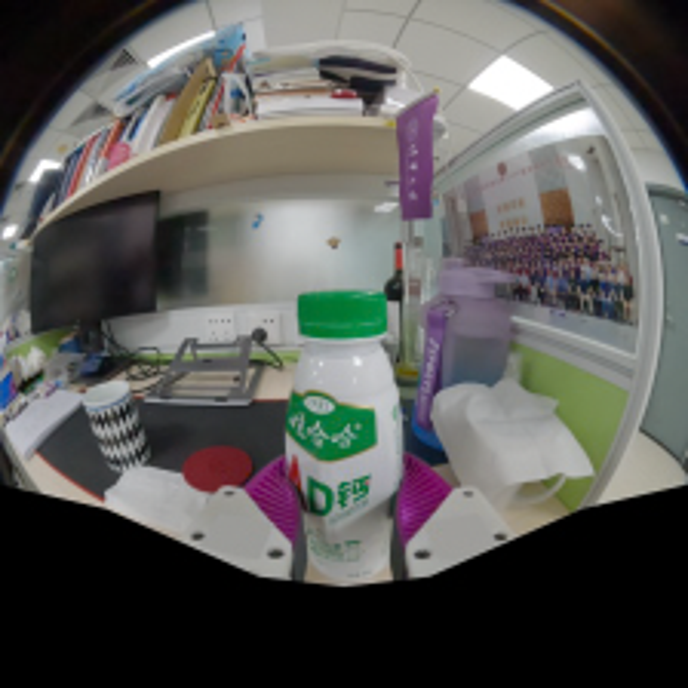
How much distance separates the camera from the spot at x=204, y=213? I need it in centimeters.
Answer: 58.0 centimeters
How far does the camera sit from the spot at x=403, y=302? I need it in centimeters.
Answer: 50.1 centimeters
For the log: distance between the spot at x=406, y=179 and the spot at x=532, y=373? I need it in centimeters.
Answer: 32.8 centimeters
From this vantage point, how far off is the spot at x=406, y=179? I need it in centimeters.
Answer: 35.4 centimeters
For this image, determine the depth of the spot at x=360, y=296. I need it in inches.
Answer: 3.6 inches
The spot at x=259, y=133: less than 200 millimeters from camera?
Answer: Nope
